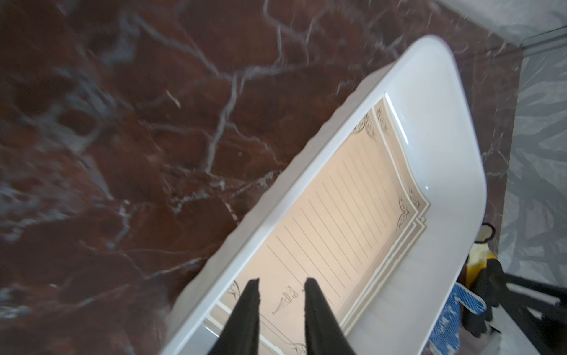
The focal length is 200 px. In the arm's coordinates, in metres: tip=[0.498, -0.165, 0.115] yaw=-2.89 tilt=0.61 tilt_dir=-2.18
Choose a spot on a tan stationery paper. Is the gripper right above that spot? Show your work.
Tan stationery paper: at (349, 228)
Where the gripper would land: (231, 227)
Offset right in the image ≈ 0.143 m
Offset up in the image ≈ -0.022 m
Image right, in the arm's axes = (cos(yaw), sin(yaw)) = (cos(-2.89), sin(-2.89)) = (-0.969, -0.249)
Image up, in the arm's axes = (-sin(yaw), cos(yaw)) = (0.249, -0.969)
Move = offset right · image right + offset up · image up = 0.143 · (-0.969, -0.249) + (-0.022) · (0.249, -0.969) = (-0.144, -0.014) m
New position = tip + move = (0.498, -0.165) + (-0.144, -0.014) = (0.354, -0.179) m
Distance to move = √((-0.144)² + (-0.014)²) = 0.145 m
Lined up (within 0.02 m)? 0.145 ≥ 0.02, so no
